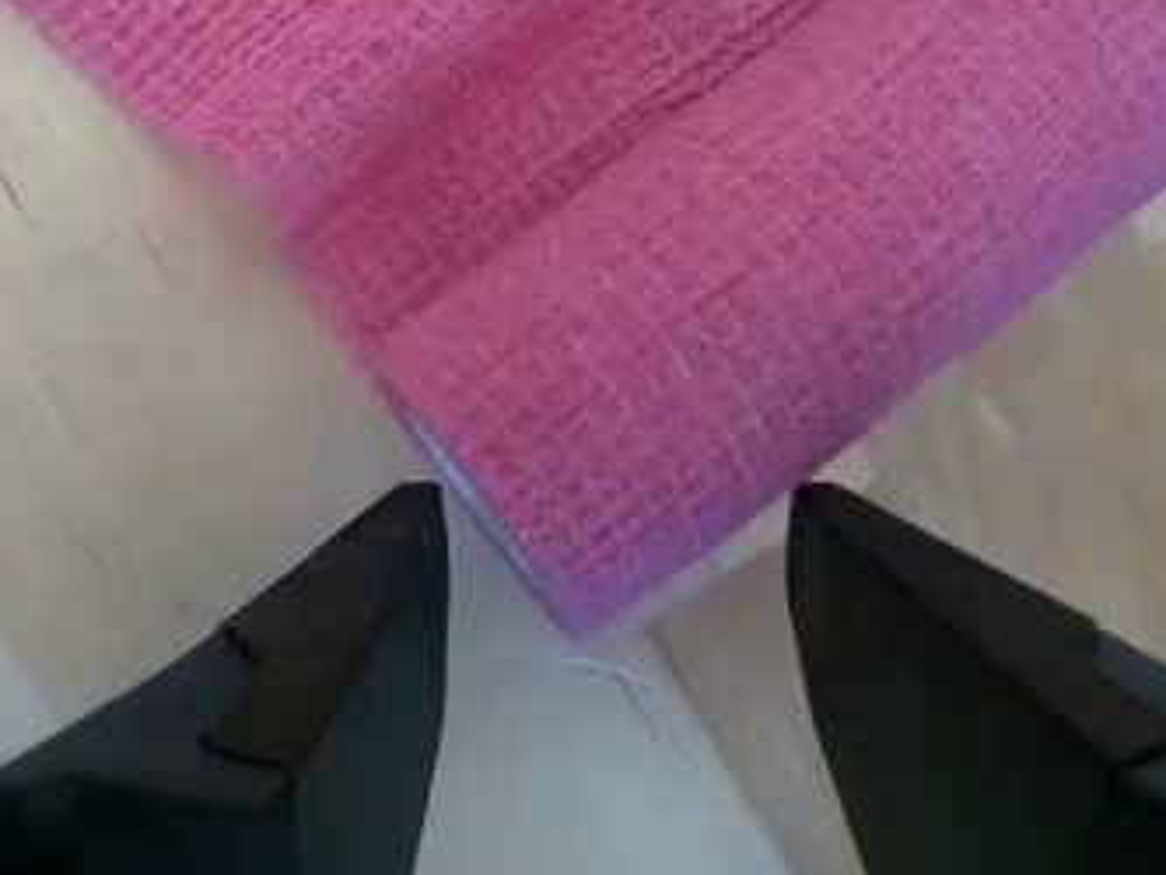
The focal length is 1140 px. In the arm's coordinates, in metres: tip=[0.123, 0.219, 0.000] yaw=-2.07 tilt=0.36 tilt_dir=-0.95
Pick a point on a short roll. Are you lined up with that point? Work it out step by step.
Short roll: pixel (884, 302)
Where the gripper would land: (638, 523)
Error right in the picture ≈ 0.016 m
Error up in the picture ≈ 0.021 m
Picture right, in the arm's axes = (cos(yaw), sin(yaw)) = (cos(-2.07), sin(-2.07)) = (-0.479, -0.878)
Picture up, in the arm's axes = (-sin(yaw), cos(yaw)) = (0.878, -0.479)
Move = error right × picture right + error up × picture up = 0.016 × (-0.479, -0.878) + 0.021 × (0.878, -0.479) = (0.011, -0.024) m
Goal = tip + move = (0.123, 0.219) + (0.011, -0.024) = (0.134, 0.195) m
Length of the move = √(0.011² + (-0.024)²) = 0.026 m
Lined up (within 0.02 m)? 0.026 ≥ 0.02, so no
